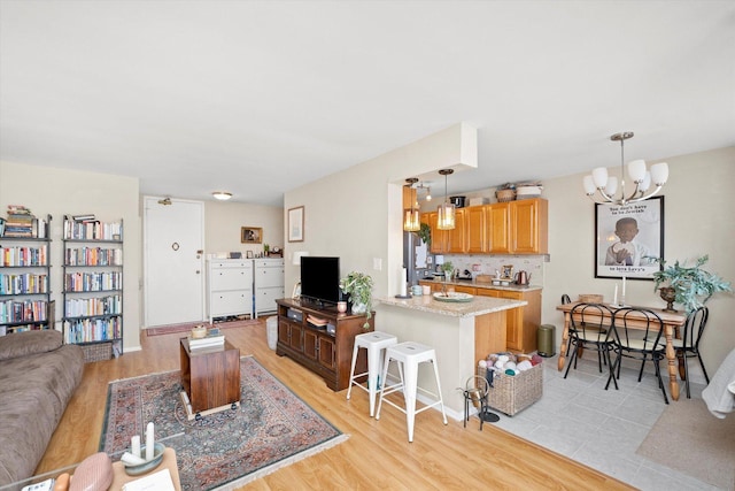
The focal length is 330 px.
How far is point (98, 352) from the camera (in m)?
4.12
